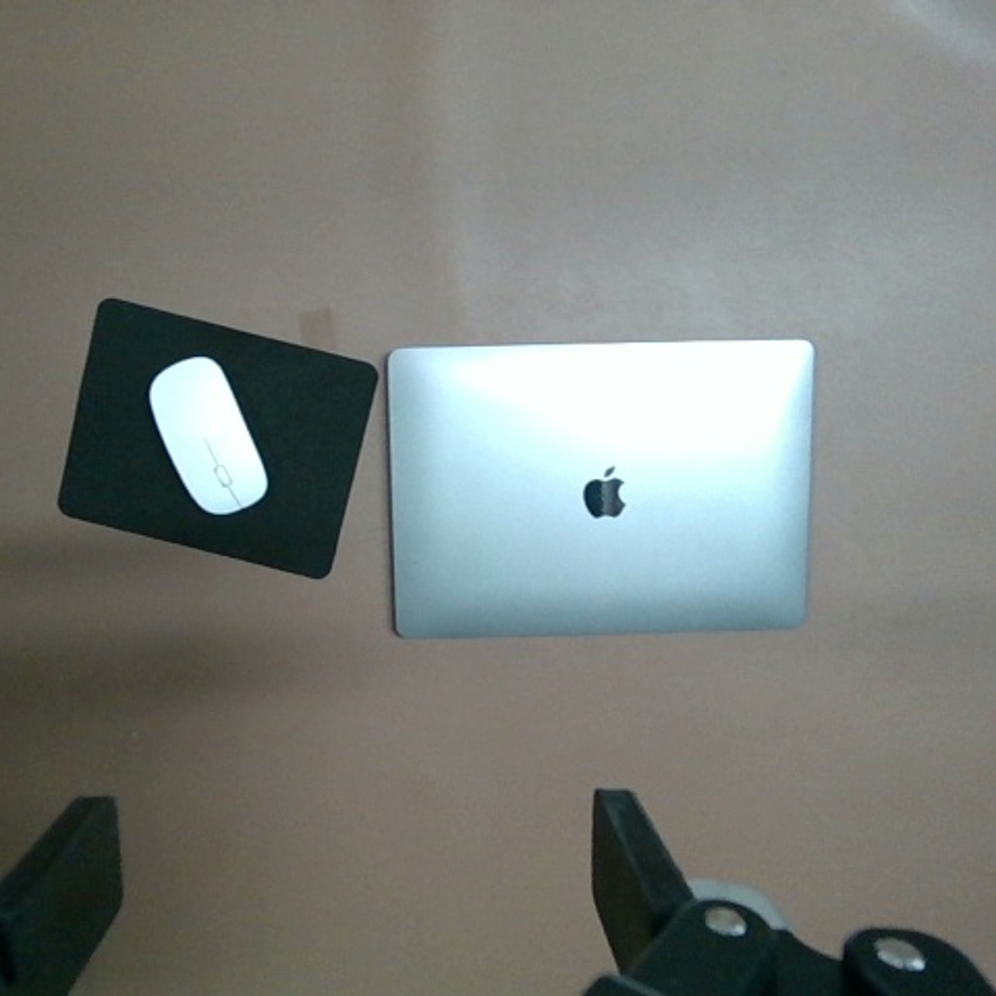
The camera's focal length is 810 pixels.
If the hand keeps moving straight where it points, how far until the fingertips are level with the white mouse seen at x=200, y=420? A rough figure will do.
About 40 centimeters, forward only.
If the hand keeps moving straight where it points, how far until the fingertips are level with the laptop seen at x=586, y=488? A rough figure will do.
About 42 centimeters, forward only.
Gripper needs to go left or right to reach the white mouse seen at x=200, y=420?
The white mouse seen at x=200, y=420? left.
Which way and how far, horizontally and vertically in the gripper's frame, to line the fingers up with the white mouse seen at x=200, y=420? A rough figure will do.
It's 14 centimeters left and 9 centimeters up in the gripper's frame.
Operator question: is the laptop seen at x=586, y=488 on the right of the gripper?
Yes
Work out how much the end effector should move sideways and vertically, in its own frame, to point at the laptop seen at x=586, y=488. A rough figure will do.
To center the laptop seen at x=586, y=488 on the tool axis, the gripper moves 14 centimeters right and 4 centimeters up.
